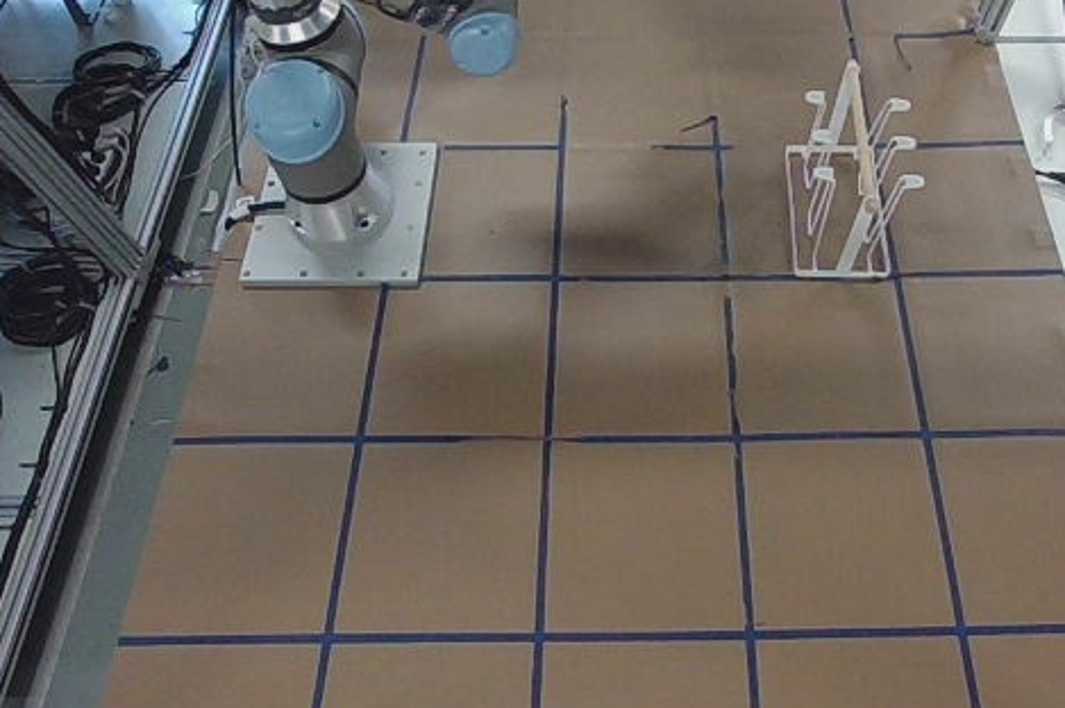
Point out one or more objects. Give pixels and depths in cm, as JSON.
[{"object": "white wire cup rack", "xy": [852, 223], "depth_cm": 107.3}]
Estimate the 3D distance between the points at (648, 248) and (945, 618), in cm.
60.7
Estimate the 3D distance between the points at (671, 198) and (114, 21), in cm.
204.7
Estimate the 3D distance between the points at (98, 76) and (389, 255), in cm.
162.3
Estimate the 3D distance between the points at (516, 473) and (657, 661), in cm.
27.7
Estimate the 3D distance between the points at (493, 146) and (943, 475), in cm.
80.0
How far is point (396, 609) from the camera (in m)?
0.959
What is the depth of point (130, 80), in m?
2.245
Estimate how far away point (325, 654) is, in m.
0.933
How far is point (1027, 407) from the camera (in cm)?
106.8
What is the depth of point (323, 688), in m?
0.917
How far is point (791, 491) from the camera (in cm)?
102.1
